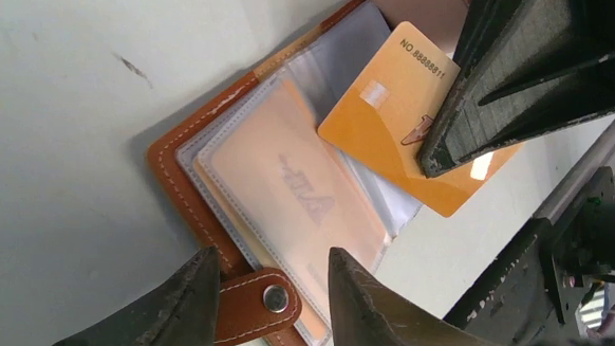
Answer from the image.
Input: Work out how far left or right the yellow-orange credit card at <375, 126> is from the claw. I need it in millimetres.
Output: 42 to the right
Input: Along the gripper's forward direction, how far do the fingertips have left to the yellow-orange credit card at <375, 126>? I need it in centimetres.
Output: 6.1
